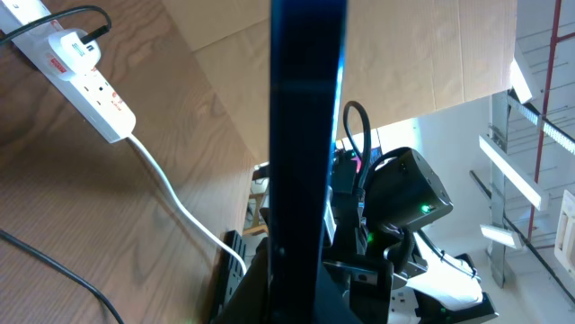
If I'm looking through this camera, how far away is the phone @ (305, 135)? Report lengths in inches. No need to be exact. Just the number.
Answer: 2
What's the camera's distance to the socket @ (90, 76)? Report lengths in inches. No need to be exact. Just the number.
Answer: 16
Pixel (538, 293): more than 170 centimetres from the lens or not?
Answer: yes
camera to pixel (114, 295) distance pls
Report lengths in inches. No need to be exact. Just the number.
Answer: 14
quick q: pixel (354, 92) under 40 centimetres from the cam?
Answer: no
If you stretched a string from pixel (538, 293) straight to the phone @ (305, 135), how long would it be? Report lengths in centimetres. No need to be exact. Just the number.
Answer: 547
